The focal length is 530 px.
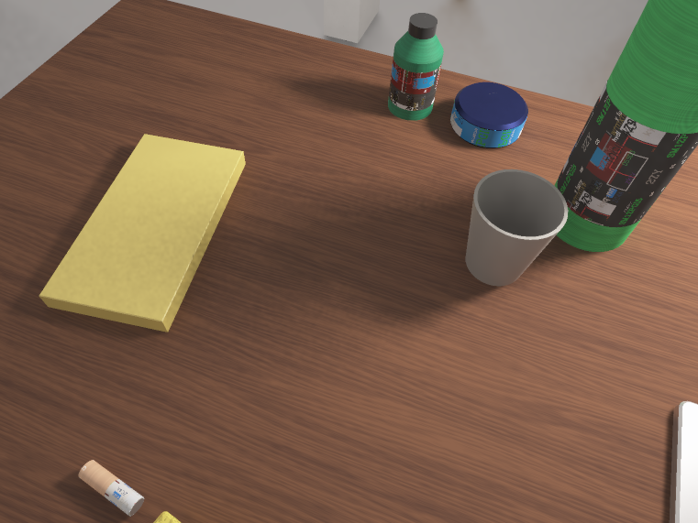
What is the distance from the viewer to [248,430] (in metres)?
0.420

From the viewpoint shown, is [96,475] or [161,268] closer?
[96,475]

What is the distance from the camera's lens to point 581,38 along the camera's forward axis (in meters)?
2.270

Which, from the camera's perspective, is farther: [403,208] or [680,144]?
[403,208]

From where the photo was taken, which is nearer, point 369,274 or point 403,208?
point 369,274

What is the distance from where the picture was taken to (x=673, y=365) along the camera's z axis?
0.466 metres

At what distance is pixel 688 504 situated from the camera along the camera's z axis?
389 mm

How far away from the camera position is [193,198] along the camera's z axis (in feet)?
1.739

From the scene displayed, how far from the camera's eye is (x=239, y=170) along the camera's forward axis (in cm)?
57.3

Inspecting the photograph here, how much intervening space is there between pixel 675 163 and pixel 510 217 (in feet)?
0.461

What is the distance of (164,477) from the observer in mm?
398

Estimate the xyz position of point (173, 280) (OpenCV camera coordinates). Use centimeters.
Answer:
(-15.6, 1.7, 47.3)

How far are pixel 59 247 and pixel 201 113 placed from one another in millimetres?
229

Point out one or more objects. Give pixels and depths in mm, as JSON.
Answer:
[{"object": "box", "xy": [147, 234], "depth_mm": 502}, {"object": "bottle", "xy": [415, 70], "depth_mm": 583}, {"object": "battery", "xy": [111, 487], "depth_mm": 379}, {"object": "can", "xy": [489, 114], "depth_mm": 598}]

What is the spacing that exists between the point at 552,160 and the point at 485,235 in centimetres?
21.9

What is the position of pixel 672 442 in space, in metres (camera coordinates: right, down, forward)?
(0.258, 0.145, 0.424)

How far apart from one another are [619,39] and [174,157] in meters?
2.341

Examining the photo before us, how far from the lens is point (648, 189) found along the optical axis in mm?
460
